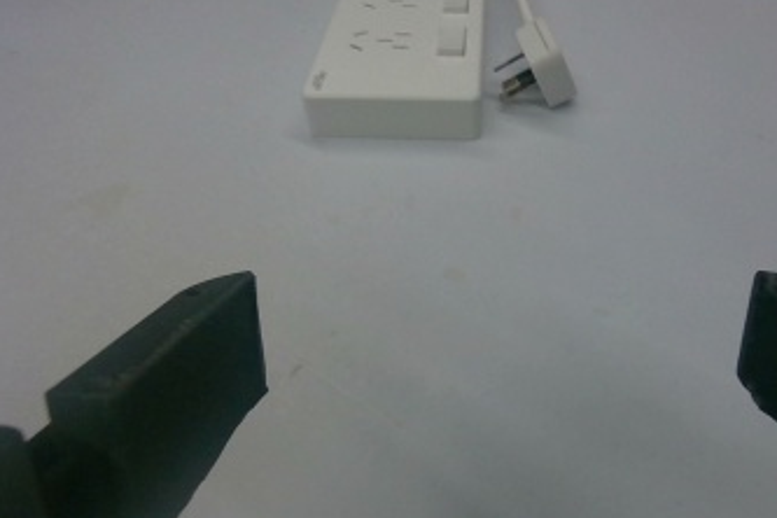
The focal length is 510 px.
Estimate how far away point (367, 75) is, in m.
0.250
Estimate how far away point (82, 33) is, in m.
0.333
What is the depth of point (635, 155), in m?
0.246
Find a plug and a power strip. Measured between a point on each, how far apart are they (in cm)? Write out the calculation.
Plug: at (547, 75), depth ≈ 24.9 cm
Power strip: at (393, 87), depth ≈ 24.4 cm
Gap across the image ≈ 7.6 cm
Depth gap = 24.9 − 24.4 = 0.5 cm
Straight-line distance = √(gap across the image² + depth gap²) = √(7.6² + 0.5²) = 7.6 cm
